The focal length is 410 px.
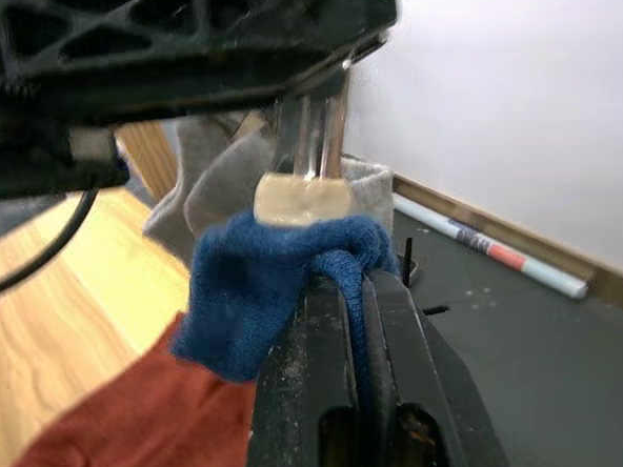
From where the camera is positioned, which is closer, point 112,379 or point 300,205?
point 300,205

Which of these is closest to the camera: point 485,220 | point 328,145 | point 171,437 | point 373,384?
point 373,384

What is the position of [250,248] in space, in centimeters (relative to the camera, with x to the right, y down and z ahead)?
(-1.4, 0.4, 9.8)

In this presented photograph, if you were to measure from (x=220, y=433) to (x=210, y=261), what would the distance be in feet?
0.67

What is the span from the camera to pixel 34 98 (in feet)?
0.29

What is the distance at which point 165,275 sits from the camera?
16.58 inches

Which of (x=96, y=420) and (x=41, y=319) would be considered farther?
(x=41, y=319)

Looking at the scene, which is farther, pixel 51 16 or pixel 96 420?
pixel 96 420

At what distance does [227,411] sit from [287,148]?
0.741 feet

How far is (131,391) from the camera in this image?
12.33 inches

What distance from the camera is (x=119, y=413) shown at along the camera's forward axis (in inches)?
11.75

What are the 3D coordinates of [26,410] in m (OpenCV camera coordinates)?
(-0.237, 0.147, 0.338)

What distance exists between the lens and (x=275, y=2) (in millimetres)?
80

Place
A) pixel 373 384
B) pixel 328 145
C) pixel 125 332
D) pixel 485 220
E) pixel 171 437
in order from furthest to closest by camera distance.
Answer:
pixel 485 220 > pixel 125 332 > pixel 171 437 > pixel 328 145 > pixel 373 384

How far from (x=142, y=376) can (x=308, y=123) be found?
0.971ft

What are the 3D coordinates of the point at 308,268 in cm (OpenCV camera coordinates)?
(-0.1, 0.8, 9.2)

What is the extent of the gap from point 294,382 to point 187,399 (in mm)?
260

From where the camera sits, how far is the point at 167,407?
0.29 m

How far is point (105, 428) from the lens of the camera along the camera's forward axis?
0.952 feet

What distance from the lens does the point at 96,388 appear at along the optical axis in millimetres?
322

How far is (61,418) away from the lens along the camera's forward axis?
11.70 inches

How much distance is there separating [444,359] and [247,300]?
0.06 meters
